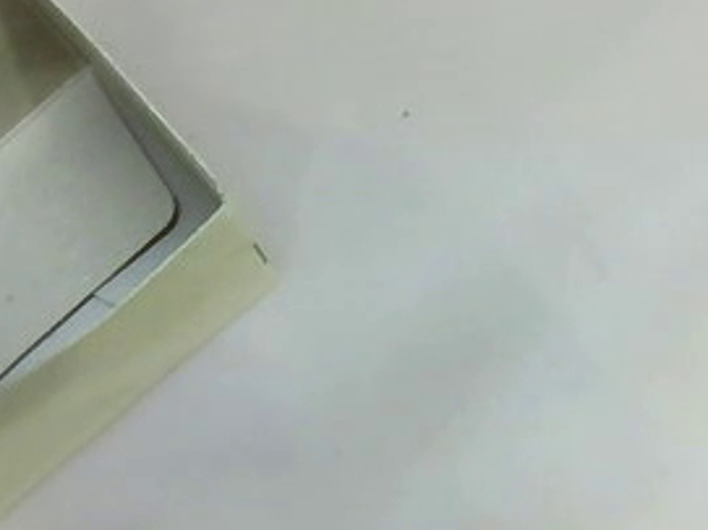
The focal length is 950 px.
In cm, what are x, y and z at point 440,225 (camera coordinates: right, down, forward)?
(2.3, -1.1, 25.0)

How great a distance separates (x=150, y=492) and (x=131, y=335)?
0.202ft

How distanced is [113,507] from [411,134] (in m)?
0.128

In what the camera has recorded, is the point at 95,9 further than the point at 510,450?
Yes

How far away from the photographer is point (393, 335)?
245 mm

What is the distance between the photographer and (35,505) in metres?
0.240

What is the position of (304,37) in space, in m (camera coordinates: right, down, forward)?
(-0.013, -0.064, 0.262)

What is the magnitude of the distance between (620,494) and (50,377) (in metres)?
0.146

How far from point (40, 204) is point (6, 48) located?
0.165 ft

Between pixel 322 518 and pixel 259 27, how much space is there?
0.136 meters

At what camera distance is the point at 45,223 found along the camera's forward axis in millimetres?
255

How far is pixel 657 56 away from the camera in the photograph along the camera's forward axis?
257 millimetres

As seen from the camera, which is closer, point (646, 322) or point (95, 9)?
point (646, 322)

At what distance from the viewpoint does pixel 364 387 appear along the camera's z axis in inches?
9.56

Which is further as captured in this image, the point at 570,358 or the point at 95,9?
the point at 95,9

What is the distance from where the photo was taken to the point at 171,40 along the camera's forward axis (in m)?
0.264

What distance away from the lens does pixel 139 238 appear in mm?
252

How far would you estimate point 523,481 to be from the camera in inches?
9.31

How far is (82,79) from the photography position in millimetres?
262

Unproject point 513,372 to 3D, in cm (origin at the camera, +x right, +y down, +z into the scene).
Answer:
(4.1, 2.7, 24.2)
